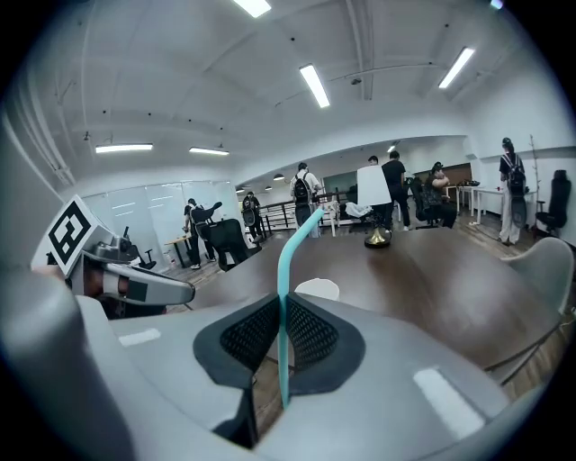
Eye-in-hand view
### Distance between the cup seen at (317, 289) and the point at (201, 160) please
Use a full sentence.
Measured point to point, the cup seen at (317, 289) and the point at (201, 160) are 5.39 m apart.

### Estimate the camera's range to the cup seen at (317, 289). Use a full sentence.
The distance from the camera to the cup seen at (317, 289) is 0.28 m.

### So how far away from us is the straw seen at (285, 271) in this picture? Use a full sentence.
The straw seen at (285, 271) is at a depth of 0.11 m.

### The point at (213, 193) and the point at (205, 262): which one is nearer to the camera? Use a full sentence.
Depth-wise, of the point at (213, 193) and the point at (205, 262), the nearer is the point at (205, 262).

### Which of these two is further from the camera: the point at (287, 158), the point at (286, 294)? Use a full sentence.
Between the point at (287, 158) and the point at (286, 294), the more distant from the lens is the point at (287, 158).

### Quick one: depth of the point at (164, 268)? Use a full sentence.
The estimated depth of the point at (164, 268) from the camera is 2.84 m.

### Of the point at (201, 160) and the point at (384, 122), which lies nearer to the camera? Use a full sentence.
Of the point at (201, 160) and the point at (384, 122), the lower depth value goes to the point at (384, 122).

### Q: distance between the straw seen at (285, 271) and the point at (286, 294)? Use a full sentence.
Taking depth into account, the straw seen at (285, 271) and the point at (286, 294) are 0.02 m apart.

